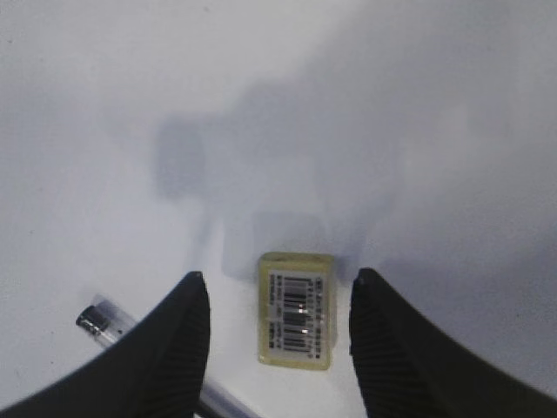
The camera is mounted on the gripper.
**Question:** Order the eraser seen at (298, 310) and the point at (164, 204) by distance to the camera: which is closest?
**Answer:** The eraser seen at (298, 310)

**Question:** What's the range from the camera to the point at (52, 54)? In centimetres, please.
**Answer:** 15.2 centimetres

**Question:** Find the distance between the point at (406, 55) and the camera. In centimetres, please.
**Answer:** 12.4 centimetres

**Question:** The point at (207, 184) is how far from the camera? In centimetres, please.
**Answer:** 14.0 centimetres

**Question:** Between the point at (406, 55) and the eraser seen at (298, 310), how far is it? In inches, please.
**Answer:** 3.1 inches

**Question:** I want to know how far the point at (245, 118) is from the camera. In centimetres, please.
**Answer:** 13.6 centimetres

